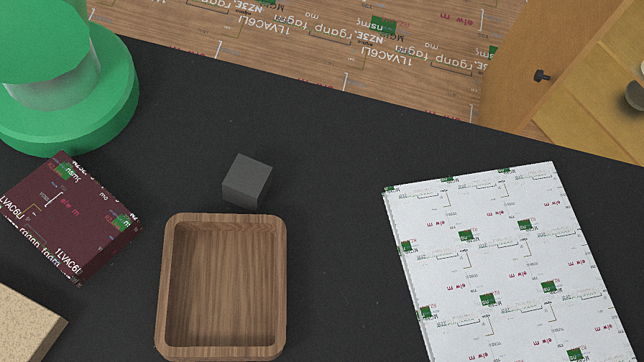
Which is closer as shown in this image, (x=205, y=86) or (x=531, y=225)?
(x=531, y=225)

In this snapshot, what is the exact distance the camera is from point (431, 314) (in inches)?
18.42

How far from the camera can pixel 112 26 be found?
1.661 metres

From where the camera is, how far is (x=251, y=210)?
1.640ft

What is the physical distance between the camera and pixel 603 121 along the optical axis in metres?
1.494

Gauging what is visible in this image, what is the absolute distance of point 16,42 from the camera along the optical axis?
0.377 m

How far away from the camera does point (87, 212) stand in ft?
1.485

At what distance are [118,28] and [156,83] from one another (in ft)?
4.091

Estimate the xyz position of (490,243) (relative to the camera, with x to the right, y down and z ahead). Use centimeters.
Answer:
(14.7, 5.5, 50.1)

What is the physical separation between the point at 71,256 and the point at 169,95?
0.179 meters

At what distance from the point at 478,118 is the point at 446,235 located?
1242 millimetres

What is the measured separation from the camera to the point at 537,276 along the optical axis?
49.4 centimetres

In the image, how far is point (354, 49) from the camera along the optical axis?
1734 millimetres

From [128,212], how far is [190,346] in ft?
0.382

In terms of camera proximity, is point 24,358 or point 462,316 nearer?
point 24,358

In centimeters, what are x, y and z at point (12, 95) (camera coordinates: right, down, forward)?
(-25.6, -7.1, 47.4)

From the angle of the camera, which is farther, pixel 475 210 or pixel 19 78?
pixel 475 210
